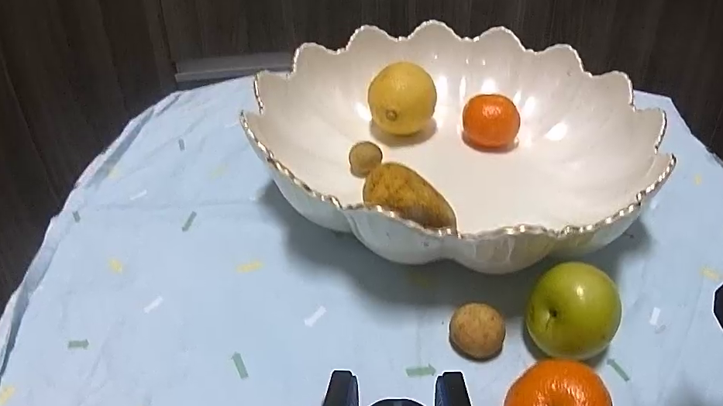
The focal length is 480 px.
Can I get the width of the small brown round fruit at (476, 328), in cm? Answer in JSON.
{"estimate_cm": 2.7}

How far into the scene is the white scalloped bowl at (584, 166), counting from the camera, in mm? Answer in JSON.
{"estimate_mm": 332}

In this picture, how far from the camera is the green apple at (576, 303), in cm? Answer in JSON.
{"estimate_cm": 20.5}

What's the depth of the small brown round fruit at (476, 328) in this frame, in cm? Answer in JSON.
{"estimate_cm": 22.0}

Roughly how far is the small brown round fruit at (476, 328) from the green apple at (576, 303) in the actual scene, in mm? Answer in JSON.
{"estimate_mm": 48}

